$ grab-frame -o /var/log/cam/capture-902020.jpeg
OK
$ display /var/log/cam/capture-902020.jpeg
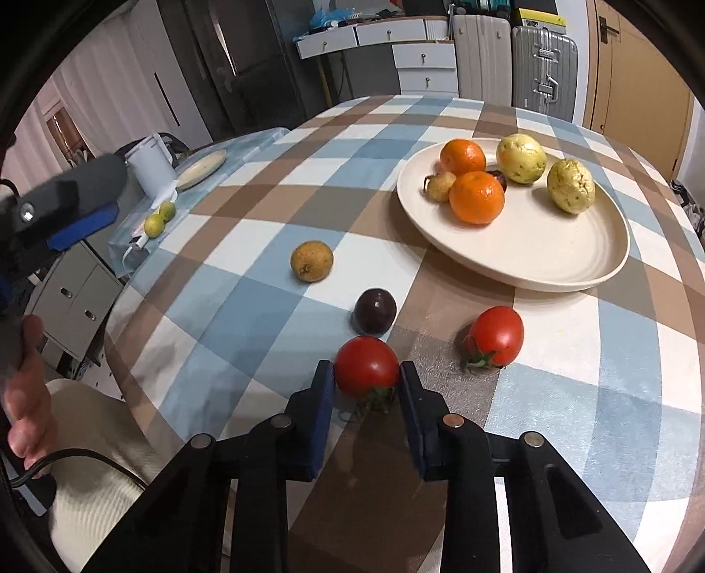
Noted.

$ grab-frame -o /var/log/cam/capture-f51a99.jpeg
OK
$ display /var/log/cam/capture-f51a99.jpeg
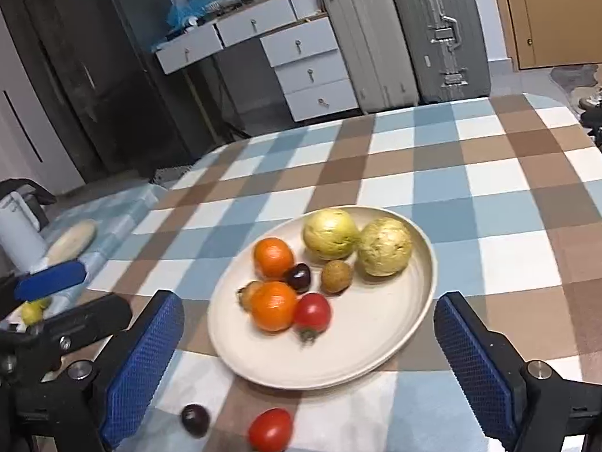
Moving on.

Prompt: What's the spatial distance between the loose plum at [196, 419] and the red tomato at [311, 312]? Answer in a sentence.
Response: Measured point to point, the loose plum at [196, 419] and the red tomato at [311, 312] are 12.2 cm apart.

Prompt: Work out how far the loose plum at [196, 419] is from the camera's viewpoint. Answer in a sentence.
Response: The camera is separated from the loose plum at [196, 419] by 21.6 cm.

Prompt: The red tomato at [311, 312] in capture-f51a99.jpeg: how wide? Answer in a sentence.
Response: The real-world width of the red tomato at [311, 312] in capture-f51a99.jpeg is close to 2.8 cm.

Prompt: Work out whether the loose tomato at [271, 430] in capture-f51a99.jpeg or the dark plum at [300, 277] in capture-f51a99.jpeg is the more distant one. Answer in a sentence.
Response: Of the loose tomato at [271, 430] in capture-f51a99.jpeg and the dark plum at [300, 277] in capture-f51a99.jpeg, the camera is farther from the dark plum.

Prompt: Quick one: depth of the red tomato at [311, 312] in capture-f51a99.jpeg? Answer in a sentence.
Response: Relative to the camera, the red tomato at [311, 312] in capture-f51a99.jpeg sits at a depth of 26.1 cm.

